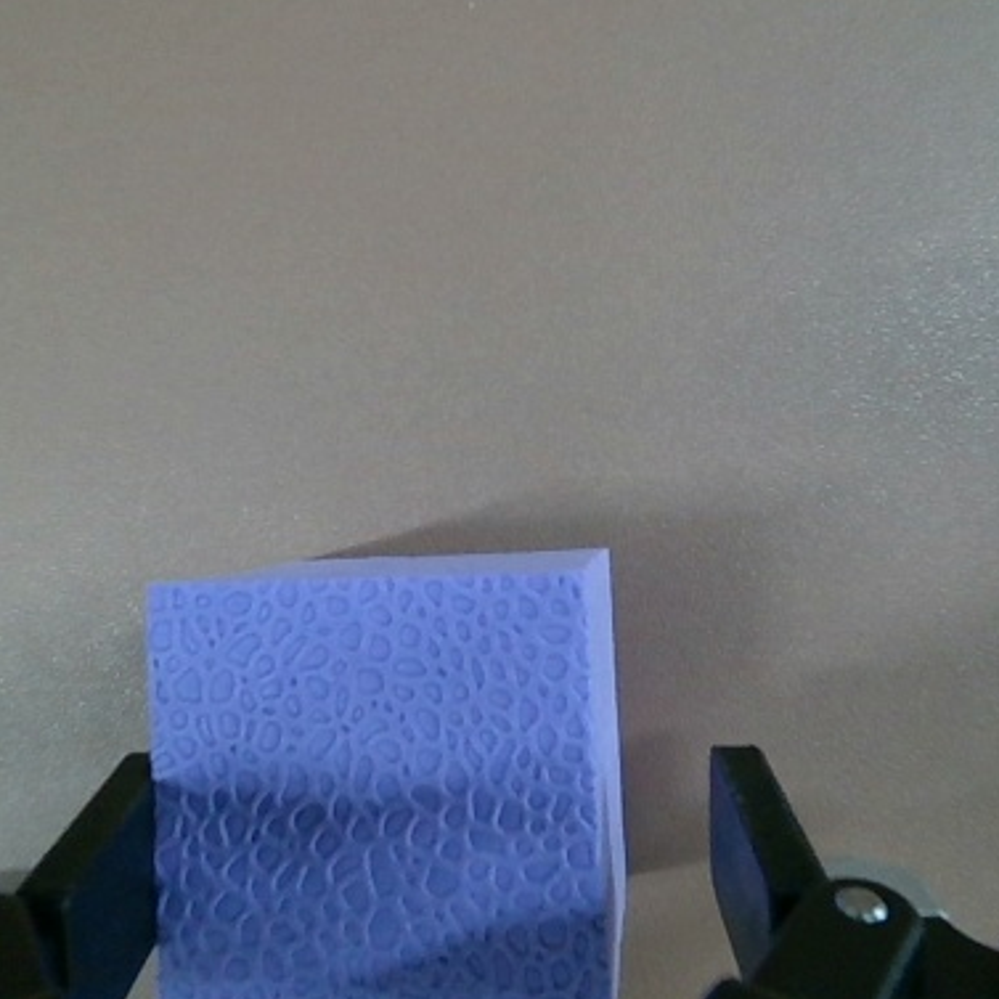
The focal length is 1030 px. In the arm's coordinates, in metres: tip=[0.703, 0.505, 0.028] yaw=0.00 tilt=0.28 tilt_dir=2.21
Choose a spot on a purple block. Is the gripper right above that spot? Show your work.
Purple block: pixel (380, 785)
Spot straight below the gripper: (445, 777)
Error right in the picture ≈ -0.001 m
Error up in the picture ≈ 0.008 m
Picture right, in the arm's axes = (cos(yaw), sin(yaw)) = (cos(0.00), sin(0.00)) = (1.000, 0.000)
Picture up, in the arm's axes = (-sin(yaw), cos(yaw)) = (0.000, 1.000)
Move = error right × picture right + error up × picture up = -0.001 × (1.000, 0.000) + 0.008 × (0.000, 1.000) = (-0.001, 0.008) m
New position = tip + move = (0.703, 0.505) + (-0.001, 0.008) = (0.702, 0.513) m
Distance to move = √((-0.001)² + 0.008²) = 0.008 m
Lined up (within 0.02 m)? 0.008 < 0.02, so yes
